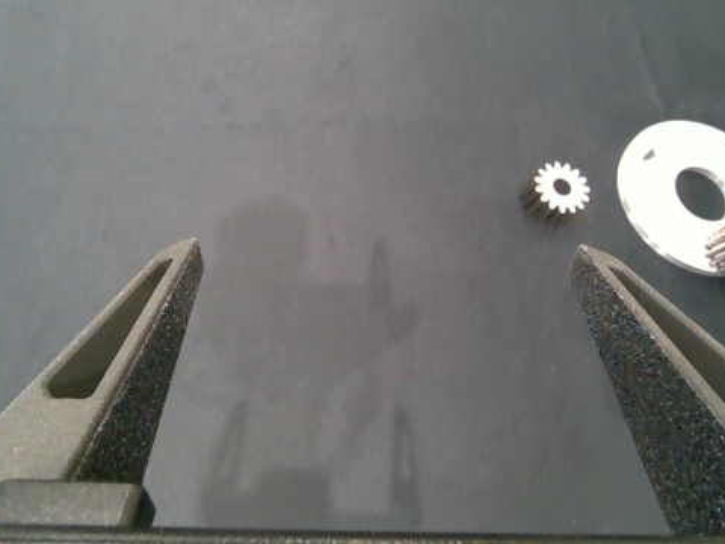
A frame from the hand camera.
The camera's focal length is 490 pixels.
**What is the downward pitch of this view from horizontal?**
68 deg

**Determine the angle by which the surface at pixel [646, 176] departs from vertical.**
89 deg

